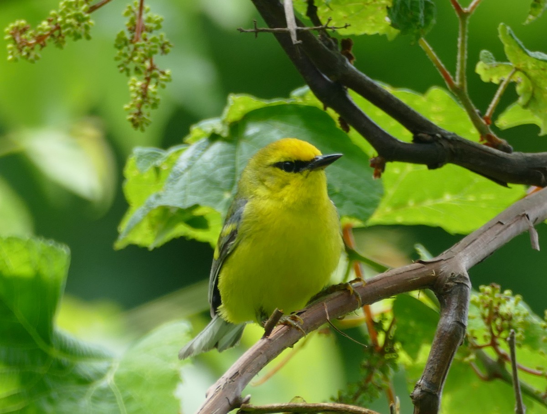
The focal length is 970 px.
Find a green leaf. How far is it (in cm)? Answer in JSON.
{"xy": [223, 166], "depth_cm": 31.0}
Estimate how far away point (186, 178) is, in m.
0.304
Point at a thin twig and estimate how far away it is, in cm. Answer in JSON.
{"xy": [361, 276], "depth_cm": 31.4}
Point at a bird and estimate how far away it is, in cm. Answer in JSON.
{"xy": [270, 243], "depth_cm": 33.1}
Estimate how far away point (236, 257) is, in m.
0.341
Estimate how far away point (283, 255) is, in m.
0.326
